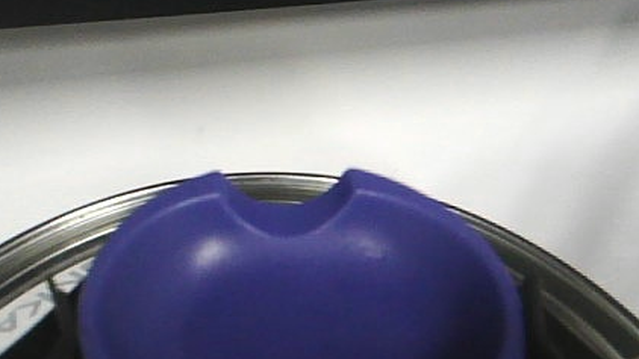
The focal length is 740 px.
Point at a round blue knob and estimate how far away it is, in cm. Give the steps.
Location: (320, 352)
Endpoints: (83, 344), (522, 334)
Size in pixels = √((522 - 83)² + (344 - 334)²) = 439 px
True size ≈ 5.9 cm
Distance = focal length × true size / size in pixels = 740 × 5.9 / 439 = 9.9 cm
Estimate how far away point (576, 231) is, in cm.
45.6
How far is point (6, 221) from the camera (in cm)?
32.7
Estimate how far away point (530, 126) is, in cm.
41.3
